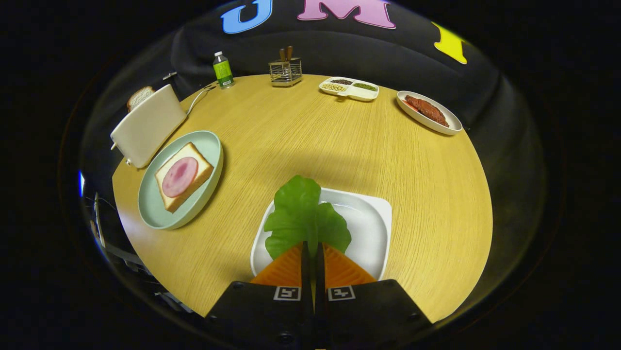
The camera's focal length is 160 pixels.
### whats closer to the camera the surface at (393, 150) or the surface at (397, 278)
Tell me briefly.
The surface at (397, 278), I think.

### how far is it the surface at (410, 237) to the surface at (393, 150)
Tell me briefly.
Close to 165 mm.

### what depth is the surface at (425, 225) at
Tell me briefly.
I'd estimate 172 mm.

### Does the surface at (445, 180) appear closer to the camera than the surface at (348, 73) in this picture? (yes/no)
Yes.

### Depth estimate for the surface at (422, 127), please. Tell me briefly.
About 291 mm from the camera.

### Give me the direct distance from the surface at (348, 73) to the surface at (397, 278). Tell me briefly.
I get 698 mm.

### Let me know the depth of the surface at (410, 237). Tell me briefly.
Close to 165 mm.

